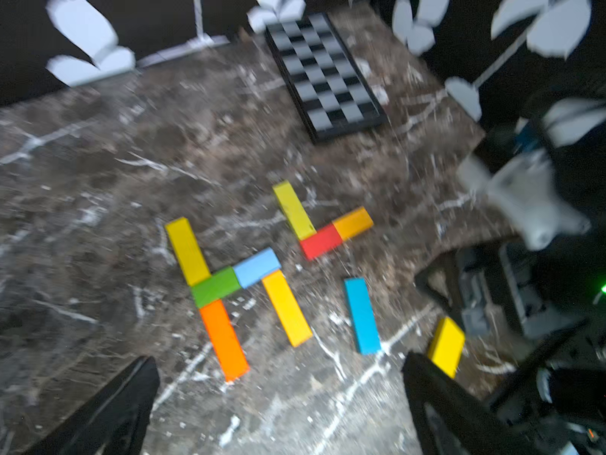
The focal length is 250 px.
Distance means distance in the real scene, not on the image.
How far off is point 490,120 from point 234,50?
564 mm

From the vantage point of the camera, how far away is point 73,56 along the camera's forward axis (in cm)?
39.4

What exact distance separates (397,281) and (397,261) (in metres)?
0.03

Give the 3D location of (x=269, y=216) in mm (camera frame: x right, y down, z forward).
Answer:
(-54, -17, 397)

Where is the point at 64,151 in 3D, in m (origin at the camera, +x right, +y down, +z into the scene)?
(-0.380, -0.113, 0.365)

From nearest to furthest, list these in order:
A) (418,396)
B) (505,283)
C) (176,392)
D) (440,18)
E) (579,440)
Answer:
(418,396)
(505,283)
(176,392)
(579,440)
(440,18)

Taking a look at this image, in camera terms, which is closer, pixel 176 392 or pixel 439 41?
pixel 176 392

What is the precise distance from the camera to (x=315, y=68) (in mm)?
484

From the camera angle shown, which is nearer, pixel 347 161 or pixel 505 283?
pixel 505 283

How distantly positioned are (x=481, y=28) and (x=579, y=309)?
1.857ft

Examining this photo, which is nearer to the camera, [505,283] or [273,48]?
[505,283]

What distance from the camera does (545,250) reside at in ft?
0.65

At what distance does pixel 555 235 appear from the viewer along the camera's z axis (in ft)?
0.63

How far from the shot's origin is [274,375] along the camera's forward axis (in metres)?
0.33

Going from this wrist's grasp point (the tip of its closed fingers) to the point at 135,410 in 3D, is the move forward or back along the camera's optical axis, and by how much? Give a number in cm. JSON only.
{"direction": "back", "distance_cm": 1.7}

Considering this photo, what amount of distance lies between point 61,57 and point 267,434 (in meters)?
0.63

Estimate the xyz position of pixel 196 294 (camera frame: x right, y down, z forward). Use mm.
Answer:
(-140, 81, 323)

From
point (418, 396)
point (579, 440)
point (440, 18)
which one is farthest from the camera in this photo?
point (440, 18)

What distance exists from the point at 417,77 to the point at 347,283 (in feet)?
1.51

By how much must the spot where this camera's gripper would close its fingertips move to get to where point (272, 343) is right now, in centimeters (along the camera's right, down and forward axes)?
(-3.1, 9.4, 24.0)

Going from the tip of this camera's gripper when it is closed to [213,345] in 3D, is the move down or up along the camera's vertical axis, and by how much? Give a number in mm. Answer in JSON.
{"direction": "down", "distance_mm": 88}

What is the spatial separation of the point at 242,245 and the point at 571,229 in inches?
12.66

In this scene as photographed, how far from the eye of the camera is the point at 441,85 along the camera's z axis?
1.885ft

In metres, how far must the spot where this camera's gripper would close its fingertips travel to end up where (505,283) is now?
0.19

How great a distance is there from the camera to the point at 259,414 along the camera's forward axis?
0.31m

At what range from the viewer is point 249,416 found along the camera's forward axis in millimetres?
304

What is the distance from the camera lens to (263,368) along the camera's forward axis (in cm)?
32.4
